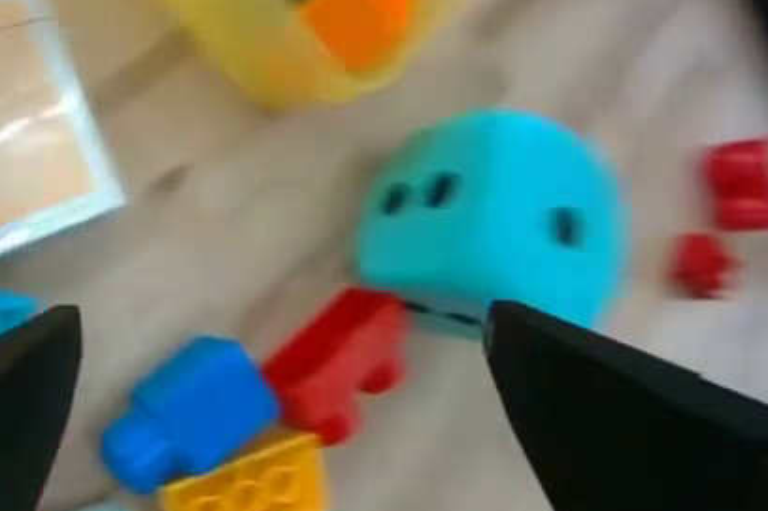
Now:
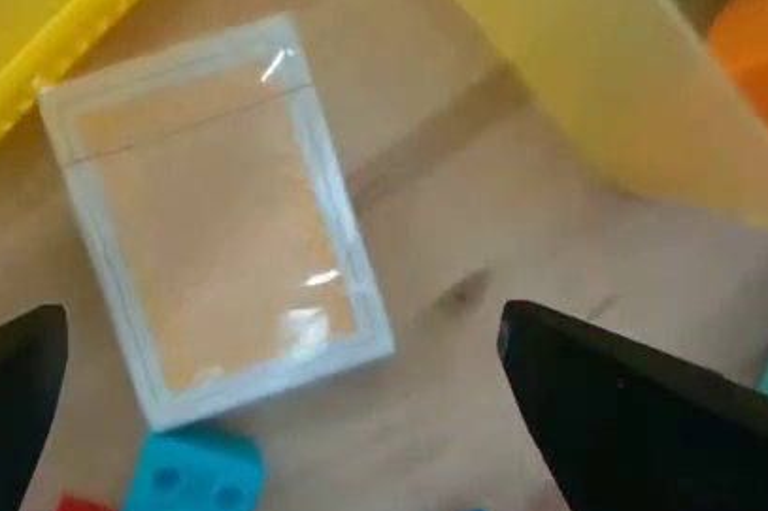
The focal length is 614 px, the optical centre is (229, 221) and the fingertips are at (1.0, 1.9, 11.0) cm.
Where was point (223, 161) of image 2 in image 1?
out of view
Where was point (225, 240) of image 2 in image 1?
out of view
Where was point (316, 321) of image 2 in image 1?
[65, 184]
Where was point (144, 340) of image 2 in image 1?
out of view
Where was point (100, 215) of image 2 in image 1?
out of view
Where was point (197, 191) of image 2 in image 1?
out of view
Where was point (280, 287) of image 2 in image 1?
[37, 160]
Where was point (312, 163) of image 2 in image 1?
[53, 71]
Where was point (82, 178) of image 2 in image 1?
out of view
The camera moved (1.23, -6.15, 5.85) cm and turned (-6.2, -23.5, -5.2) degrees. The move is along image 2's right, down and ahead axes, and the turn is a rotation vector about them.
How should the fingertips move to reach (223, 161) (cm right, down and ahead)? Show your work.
In image 1: out of view, so can't triangulate
Depth by eye ≈ 14.6 cm
Right of the camera = (x − centre x) × depth ÷ focal length = (223 − 229) × 14.6 ÷ 614 = -0.1 cm
Down from the camera = (y − centre y) × depth ÷ focal length = (161 − 221) × 14.6 ÷ 614 = -1.4 cm
Offset = (right, down, depth) − fingertips = (-0.1, -1.4, 14.6) − (1.0, 1.9, 11.0) = (-1.1, -3.3, 3.6) cm
Between the fingers? no
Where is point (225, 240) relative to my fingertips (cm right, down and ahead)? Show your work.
In image 1: out of view, so can't triangulate
Depth by eye ≈ 14.7 cm
Right of the camera = (x − centre x) × depth ÷ focal length = (225 − 229) × 14.7 ÷ 614 = -0.1 cm
Down from the camera = (y − centre y) × depth ÷ focal length = (240 − 221) × 14.7 ÷ 614 = 0.5 cm
Offset = (right, down, depth) − fingertips = (-0.1, 0.5, 14.7) − (1.0, 1.9, 11.0) = (-1.1, -1.4, 3.7) cm
Between the fingers? no
